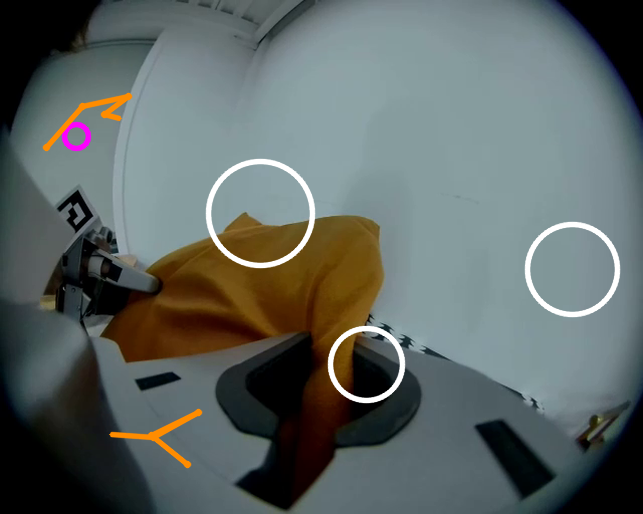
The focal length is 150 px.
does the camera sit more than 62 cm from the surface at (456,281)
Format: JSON {"result": false}
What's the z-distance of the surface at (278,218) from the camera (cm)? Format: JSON {"result_cm": 69.2}
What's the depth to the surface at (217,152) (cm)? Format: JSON {"result_cm": 103.1}
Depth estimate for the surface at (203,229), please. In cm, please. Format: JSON {"result_cm": 118.5}
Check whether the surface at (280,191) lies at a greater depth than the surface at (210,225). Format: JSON {"result": false}
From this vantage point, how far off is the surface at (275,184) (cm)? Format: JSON {"result_cm": 68.5}
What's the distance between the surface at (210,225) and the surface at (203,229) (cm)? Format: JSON {"result_cm": 7.6}
